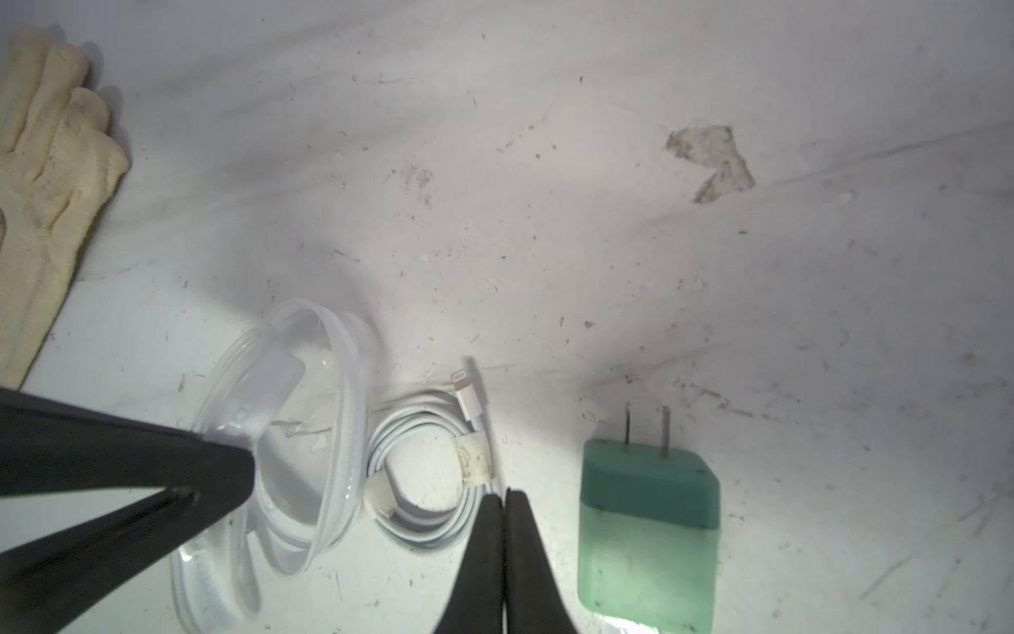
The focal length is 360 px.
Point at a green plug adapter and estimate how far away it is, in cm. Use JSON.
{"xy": [649, 490], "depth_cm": 11.1}
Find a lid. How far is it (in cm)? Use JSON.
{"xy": [308, 463], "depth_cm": 17.3}
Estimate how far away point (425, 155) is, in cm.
16.5
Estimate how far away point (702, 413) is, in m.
0.131
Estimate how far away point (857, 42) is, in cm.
12.4
